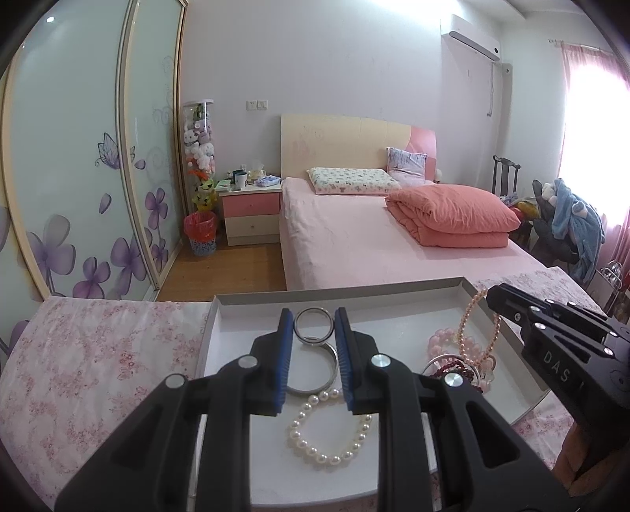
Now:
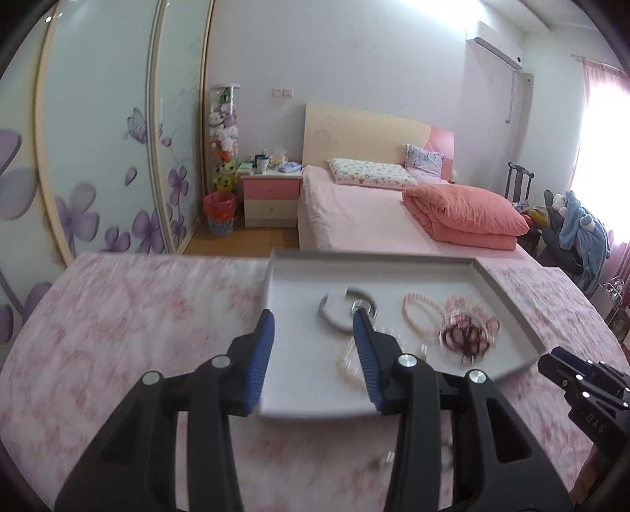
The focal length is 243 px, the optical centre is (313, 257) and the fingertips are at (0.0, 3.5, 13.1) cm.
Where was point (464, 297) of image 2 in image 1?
[452, 331]
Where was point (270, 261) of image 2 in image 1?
[214, 307]
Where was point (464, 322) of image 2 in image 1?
[453, 366]
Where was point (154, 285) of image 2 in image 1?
[106, 335]
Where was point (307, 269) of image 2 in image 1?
[259, 313]
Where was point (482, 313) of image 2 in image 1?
[474, 348]
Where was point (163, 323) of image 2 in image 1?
[112, 379]
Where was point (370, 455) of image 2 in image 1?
out of view
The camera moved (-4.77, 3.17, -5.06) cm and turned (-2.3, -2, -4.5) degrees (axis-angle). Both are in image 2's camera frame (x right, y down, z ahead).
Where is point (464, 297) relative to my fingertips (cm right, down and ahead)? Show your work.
Match in image 1: (452, 331)
Lens distortion: too large to triangulate
Estimated depth: about 29.2 cm
Right of the camera: about 21.3 cm
Down from the camera: about 5.8 cm
From the fingertips = (right, down, depth) - fingertips = (21.3, 5.8, 29.2) - (0.0, 3.5, 13.1) = (21.3, 2.3, 16.1) cm
Between the fingers? no
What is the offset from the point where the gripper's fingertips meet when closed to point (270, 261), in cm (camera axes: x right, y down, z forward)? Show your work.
Match in image 1: (214, 307)
Lens distortion: too large to triangulate
Estimated depth: about 29.2 cm
Right of the camera = (x - centre x) * depth / focal length = (270 - 313) * 29.2 / 243 = -5.2 cm
Down from the camera = (y - centre y) * depth / focal length = (261 - 257) * 29.2 / 243 = 0.5 cm
From the fingertips = (right, down, depth) - fingertips = (-5.2, 0.5, 29.2) - (0.0, 3.5, 13.1) = (-5.2, -3.0, 16.1) cm
Between the fingers? no
